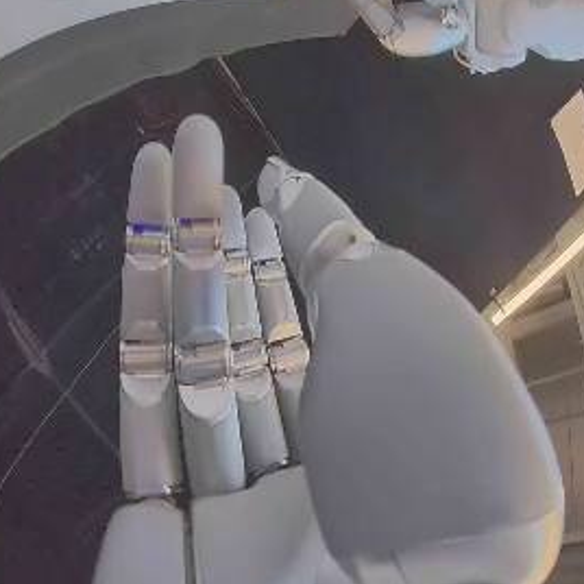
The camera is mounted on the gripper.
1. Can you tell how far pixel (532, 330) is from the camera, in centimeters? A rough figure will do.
About 217 cm
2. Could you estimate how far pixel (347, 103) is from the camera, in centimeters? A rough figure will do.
About 85 cm
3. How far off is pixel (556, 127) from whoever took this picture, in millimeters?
About 712 mm
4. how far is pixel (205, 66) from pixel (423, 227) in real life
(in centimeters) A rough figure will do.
About 87 cm
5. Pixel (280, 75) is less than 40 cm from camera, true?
Nope
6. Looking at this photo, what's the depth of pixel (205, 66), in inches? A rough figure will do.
About 33 in
